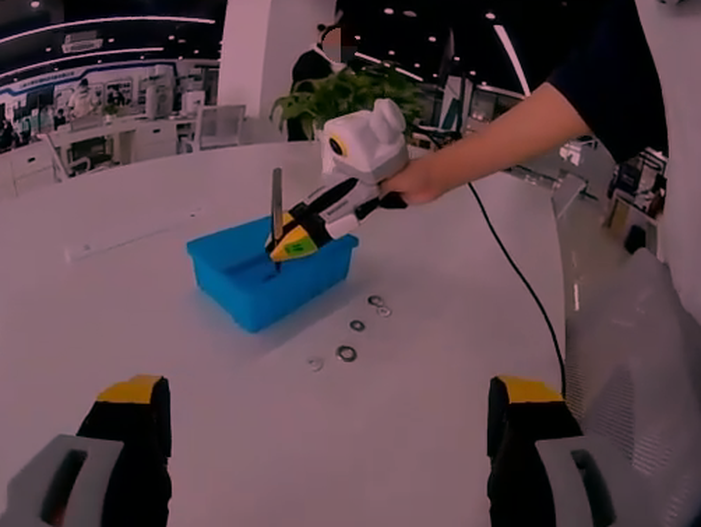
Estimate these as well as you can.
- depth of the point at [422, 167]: 306 mm.
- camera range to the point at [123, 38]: 2917 mm.
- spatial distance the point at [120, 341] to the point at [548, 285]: 601 mm.
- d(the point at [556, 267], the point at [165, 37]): 6431 mm.
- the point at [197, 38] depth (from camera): 3749 mm.
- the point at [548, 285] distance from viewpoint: 430 mm.
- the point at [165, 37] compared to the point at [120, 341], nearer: The point at [120, 341].
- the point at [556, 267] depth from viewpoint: 496 mm.
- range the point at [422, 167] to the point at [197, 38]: 6054 mm.
